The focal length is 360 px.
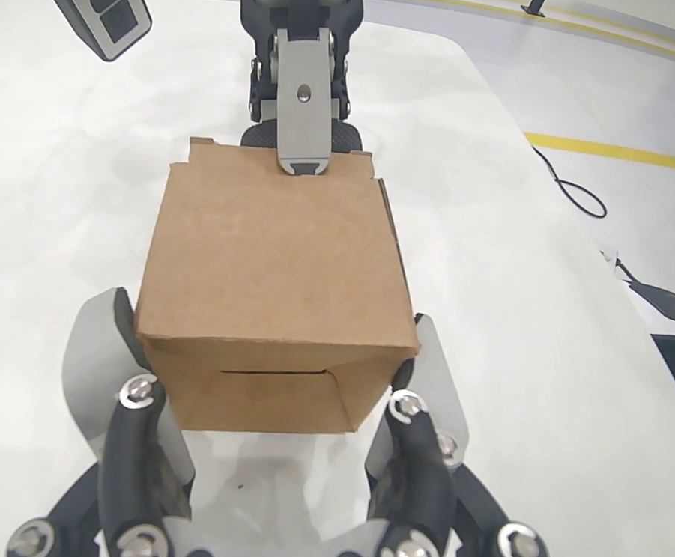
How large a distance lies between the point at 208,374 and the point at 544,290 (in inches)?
9.32

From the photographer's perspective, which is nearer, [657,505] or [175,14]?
[657,505]

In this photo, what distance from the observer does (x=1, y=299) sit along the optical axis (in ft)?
0.516

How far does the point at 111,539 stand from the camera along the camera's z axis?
0.050 m

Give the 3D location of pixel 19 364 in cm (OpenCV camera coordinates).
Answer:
(-14.9, 3.9, 14.1)

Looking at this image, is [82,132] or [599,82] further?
[599,82]

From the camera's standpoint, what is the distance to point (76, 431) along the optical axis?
0.432 ft

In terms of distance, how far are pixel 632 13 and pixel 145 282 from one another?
13.767 feet

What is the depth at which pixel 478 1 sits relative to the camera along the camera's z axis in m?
2.782

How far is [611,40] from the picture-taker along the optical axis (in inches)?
114.42

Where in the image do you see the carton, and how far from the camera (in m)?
(276,266), 0.108 m

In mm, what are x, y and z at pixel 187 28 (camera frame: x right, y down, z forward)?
(-160, -271, 382)

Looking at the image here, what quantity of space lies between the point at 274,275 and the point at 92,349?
5.3 cm

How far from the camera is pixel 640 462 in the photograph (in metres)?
0.196

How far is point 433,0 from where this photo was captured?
104.16 inches

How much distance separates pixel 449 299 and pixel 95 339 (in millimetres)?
201

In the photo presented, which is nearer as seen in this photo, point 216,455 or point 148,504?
point 148,504

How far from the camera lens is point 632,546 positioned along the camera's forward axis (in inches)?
6.53
